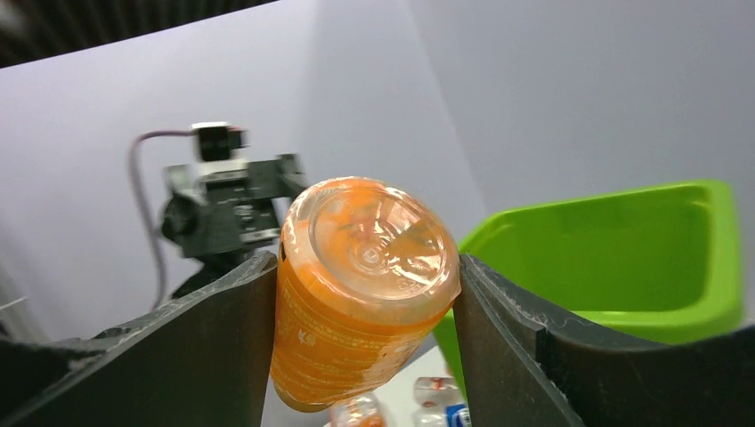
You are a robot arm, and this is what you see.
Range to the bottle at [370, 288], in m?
0.110
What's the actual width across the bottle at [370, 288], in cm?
5.3
